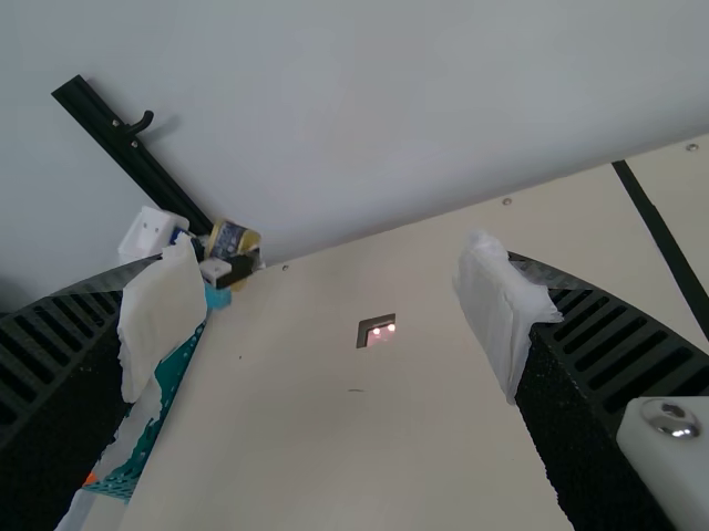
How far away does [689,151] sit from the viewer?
610mm

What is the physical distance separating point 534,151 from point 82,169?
84.0 cm

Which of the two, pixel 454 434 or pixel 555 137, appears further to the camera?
pixel 555 137

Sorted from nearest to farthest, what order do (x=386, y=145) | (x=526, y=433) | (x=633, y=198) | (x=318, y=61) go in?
1. (x=526, y=433)
2. (x=633, y=198)
3. (x=318, y=61)
4. (x=386, y=145)

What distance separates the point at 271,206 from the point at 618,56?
624 mm

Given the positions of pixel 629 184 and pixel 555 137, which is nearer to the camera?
pixel 629 184

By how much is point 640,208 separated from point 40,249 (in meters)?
1.213

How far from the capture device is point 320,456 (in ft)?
1.844

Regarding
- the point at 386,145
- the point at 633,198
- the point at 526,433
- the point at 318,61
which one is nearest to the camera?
the point at 526,433

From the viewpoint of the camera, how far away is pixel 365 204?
0.836 meters

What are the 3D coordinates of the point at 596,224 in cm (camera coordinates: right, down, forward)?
(33.5, -5.7, 60.0)

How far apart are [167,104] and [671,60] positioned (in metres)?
0.775

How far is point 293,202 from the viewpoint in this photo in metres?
0.854

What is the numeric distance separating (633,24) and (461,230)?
1.187ft

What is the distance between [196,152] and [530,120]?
1.902 ft

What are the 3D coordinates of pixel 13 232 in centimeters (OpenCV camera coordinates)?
(-78.5, -7.4, 98.7)

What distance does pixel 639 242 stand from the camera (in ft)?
1.803

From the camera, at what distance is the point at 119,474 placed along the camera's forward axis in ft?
2.282

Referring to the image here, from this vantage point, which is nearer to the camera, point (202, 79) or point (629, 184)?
point (629, 184)

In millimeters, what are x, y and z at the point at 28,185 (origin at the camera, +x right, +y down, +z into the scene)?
(-673, -164, 883)

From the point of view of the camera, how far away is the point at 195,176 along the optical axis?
835 mm

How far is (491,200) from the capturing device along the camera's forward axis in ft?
2.407

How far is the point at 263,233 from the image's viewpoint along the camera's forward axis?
921 millimetres
